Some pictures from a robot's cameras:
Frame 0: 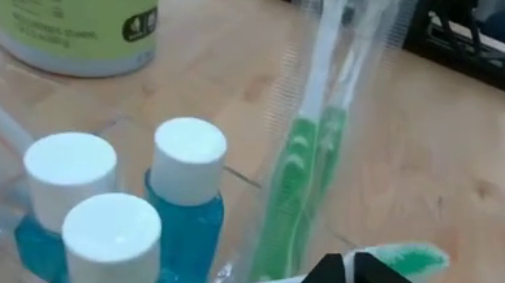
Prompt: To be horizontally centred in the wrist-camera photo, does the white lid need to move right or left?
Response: Right.

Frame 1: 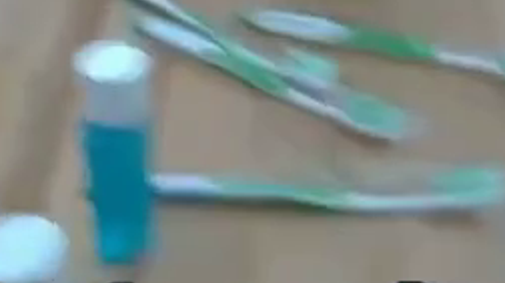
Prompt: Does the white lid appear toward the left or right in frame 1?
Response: Left.

